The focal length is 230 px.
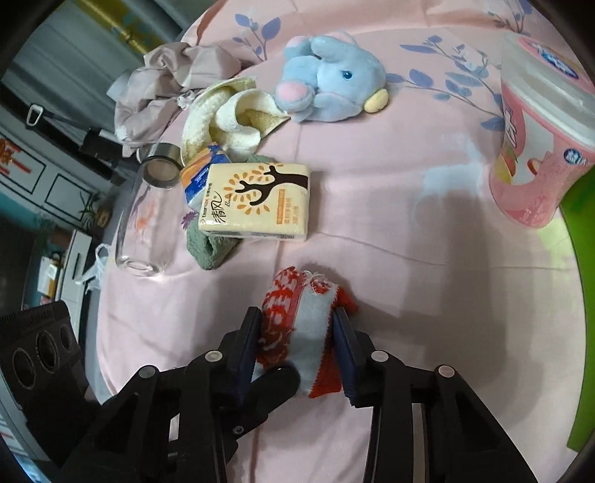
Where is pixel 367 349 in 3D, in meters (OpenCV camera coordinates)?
(0.028, 0.038, 0.081)

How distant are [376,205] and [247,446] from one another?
0.599 feet

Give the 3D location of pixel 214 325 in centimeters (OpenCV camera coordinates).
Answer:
(-6.2, 5.4, 16.1)

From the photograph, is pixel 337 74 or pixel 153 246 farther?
pixel 153 246

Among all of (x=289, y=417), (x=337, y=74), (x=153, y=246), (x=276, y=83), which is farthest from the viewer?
(x=276, y=83)

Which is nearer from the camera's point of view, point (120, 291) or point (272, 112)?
point (272, 112)

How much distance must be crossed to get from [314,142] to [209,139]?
4.38 inches

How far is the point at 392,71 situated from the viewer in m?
0.178

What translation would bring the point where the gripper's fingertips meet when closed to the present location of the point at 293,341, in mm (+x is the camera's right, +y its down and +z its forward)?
(-2, 4, -29)

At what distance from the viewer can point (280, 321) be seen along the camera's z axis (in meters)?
0.105

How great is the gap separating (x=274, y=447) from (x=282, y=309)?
0.095m

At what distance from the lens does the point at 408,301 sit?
11.0 cm

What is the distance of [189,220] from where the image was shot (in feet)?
0.740

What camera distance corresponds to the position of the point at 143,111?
0.352m

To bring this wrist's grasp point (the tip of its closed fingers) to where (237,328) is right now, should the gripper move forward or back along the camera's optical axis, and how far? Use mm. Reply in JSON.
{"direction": "forward", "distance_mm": 21}

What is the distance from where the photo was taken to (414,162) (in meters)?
0.135

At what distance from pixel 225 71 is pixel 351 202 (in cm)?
41.6

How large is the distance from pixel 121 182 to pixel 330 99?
2.400 meters

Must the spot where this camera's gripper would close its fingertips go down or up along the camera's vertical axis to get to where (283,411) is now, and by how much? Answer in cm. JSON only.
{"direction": "down", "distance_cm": 5.8}

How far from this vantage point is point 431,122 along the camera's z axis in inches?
5.47

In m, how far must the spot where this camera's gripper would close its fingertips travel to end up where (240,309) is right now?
0.048

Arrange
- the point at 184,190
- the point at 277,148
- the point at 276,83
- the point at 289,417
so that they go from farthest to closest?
the point at 276,83, the point at 277,148, the point at 184,190, the point at 289,417

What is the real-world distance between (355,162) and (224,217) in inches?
4.02

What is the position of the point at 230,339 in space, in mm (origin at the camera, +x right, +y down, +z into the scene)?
(-28, 37, 90)

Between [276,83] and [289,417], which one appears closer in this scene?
[289,417]

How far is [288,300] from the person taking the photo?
10.9 cm

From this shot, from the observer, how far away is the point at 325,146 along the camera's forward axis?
175 mm
